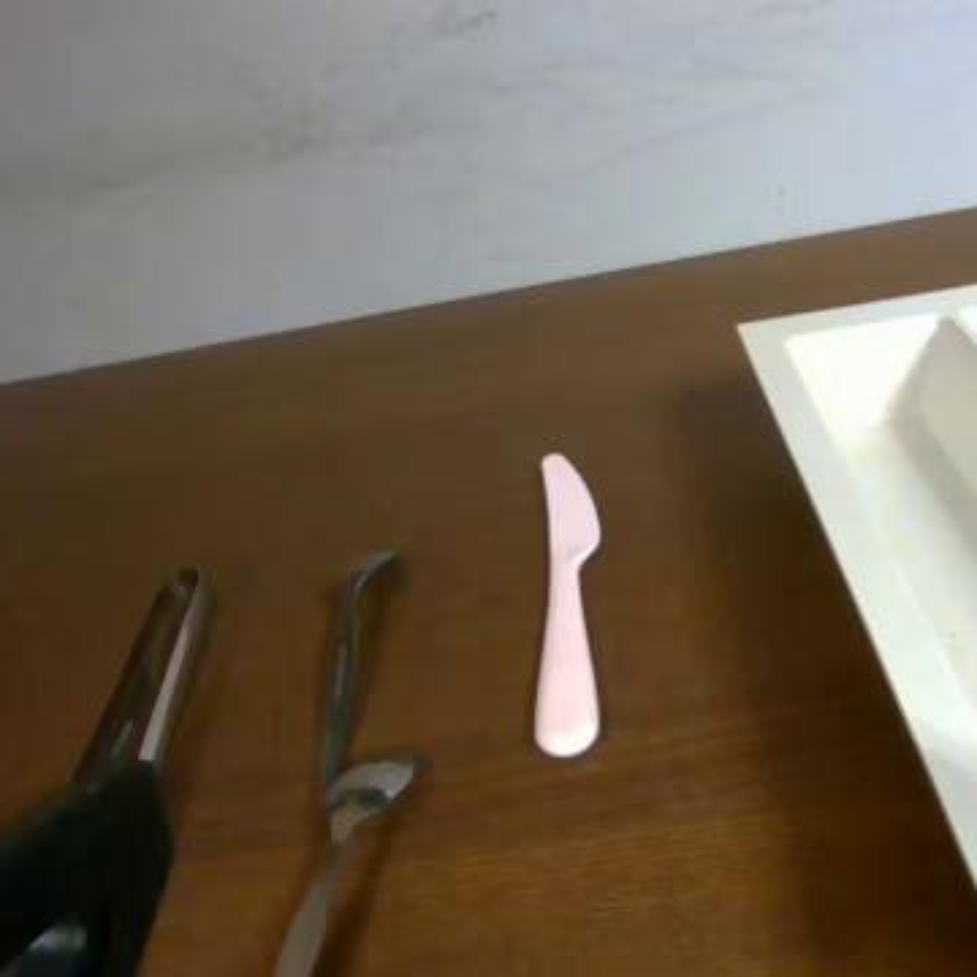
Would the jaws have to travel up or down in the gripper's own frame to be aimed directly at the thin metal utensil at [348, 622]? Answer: down
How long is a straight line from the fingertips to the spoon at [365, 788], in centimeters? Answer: 21.9 cm
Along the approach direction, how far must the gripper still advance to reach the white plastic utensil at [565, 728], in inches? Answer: 6.4 in
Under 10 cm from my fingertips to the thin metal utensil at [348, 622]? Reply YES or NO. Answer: NO
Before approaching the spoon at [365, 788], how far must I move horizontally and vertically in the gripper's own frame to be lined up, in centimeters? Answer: 7.4 cm to the left / 14.4 cm down
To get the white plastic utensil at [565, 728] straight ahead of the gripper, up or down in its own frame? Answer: down
